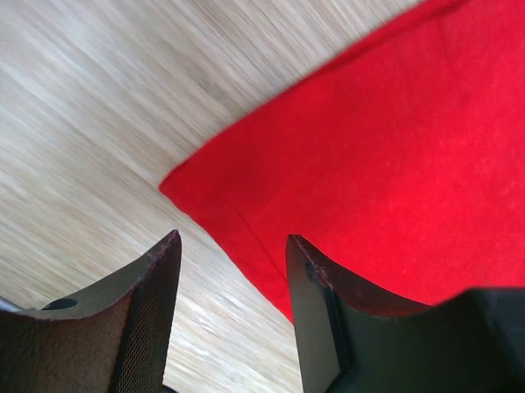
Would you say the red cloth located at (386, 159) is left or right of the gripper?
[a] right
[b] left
a
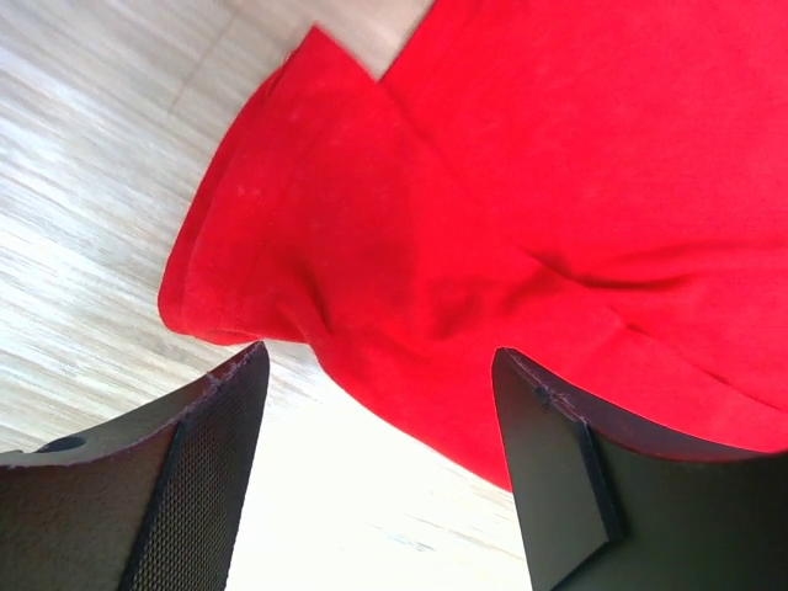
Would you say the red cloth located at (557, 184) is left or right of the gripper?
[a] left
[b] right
b
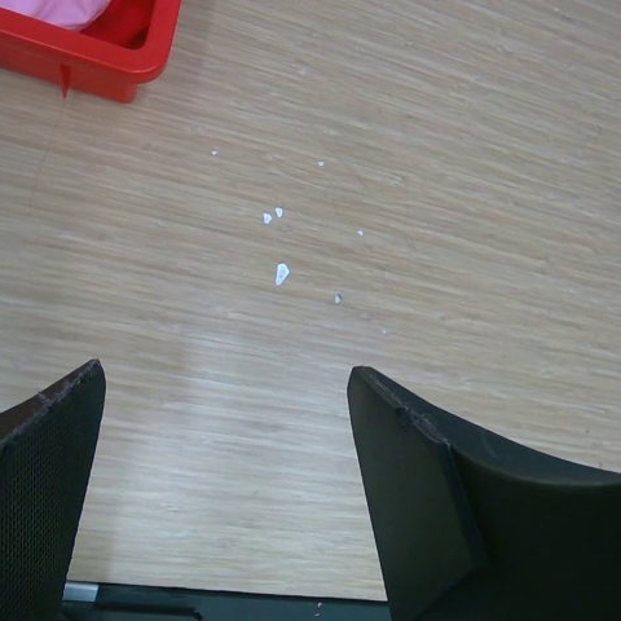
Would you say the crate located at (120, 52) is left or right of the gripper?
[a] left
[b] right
a
